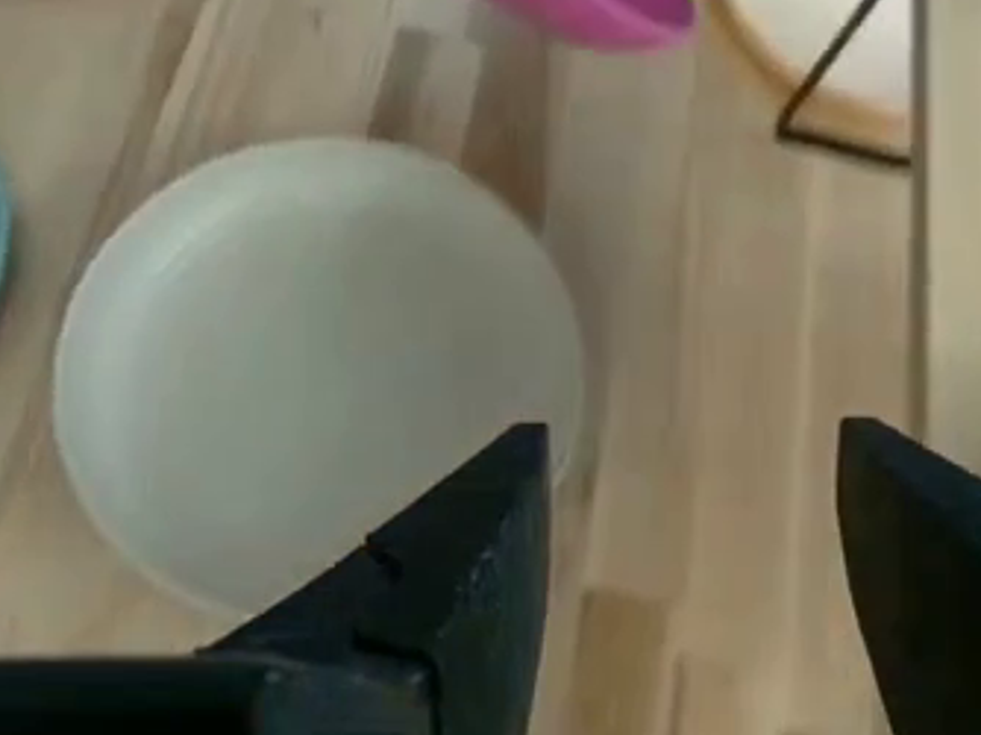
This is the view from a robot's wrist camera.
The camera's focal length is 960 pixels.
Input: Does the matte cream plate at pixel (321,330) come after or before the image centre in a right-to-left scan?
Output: after
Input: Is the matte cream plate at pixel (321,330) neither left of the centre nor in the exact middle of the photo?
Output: no
